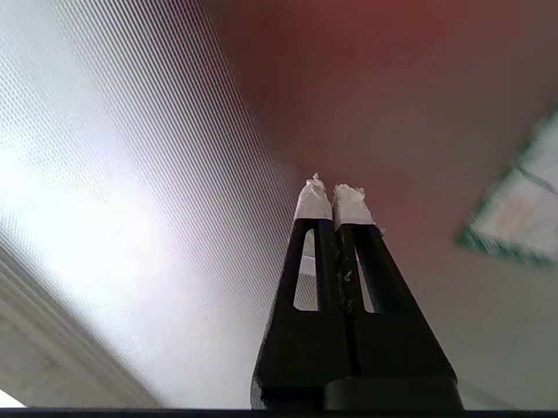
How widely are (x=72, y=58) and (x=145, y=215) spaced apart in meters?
0.30

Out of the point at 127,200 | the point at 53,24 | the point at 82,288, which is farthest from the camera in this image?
the point at 82,288

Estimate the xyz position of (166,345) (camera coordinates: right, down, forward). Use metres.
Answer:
(-0.315, 0.385, 1.072)

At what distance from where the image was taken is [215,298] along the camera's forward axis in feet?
2.94

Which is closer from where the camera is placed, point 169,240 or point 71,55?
point 71,55

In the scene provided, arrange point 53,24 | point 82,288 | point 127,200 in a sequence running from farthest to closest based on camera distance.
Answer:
1. point 82,288
2. point 127,200
3. point 53,24

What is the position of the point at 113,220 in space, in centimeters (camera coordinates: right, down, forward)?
(-34.0, 2.5, 79.4)

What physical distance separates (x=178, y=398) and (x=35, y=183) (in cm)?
87.0

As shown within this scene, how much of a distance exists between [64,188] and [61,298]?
40.1cm

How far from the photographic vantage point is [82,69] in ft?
1.96

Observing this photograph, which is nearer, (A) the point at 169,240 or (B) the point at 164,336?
(A) the point at 169,240

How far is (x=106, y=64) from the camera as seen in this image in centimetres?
58.3

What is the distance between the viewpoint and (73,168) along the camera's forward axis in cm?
72.5

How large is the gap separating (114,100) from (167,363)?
822 mm

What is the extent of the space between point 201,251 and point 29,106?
399mm

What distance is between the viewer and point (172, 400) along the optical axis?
1.29 meters

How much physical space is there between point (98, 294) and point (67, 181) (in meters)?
0.35

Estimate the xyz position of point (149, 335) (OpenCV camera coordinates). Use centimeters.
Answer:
(-35.6, 34.8, 105.2)

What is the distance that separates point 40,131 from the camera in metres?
0.69

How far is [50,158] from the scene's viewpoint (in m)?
0.72

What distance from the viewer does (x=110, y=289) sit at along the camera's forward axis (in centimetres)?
94.9

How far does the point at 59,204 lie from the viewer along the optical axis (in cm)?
79.3
